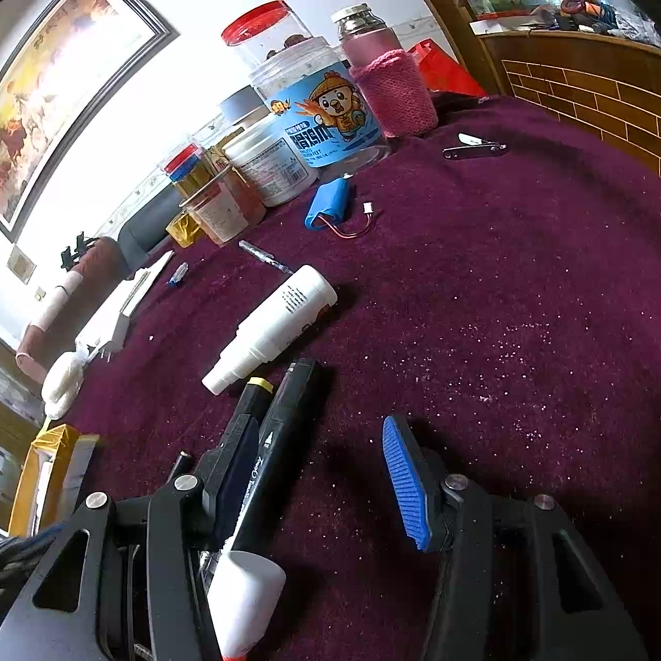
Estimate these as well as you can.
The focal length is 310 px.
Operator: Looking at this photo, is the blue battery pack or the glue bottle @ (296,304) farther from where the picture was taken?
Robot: The blue battery pack.
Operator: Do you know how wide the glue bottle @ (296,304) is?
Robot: 0.029 m.
